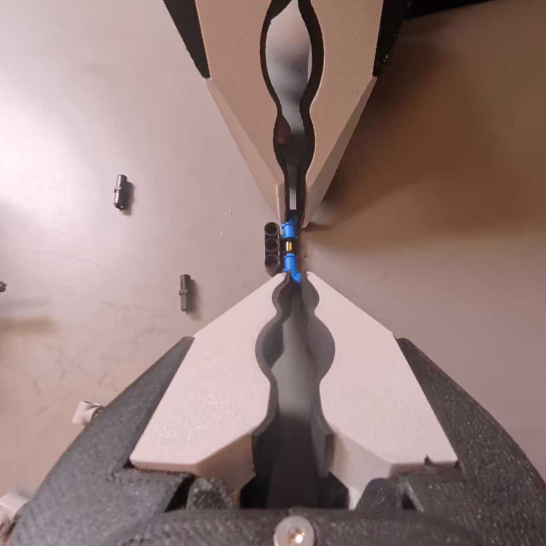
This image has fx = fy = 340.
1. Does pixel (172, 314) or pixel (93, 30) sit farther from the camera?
pixel (93, 30)
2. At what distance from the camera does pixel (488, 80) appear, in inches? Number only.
8
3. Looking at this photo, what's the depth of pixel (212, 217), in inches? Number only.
7
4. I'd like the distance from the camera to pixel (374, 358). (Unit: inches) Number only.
3
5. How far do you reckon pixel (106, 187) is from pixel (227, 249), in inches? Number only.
3
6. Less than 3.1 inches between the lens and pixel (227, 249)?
no
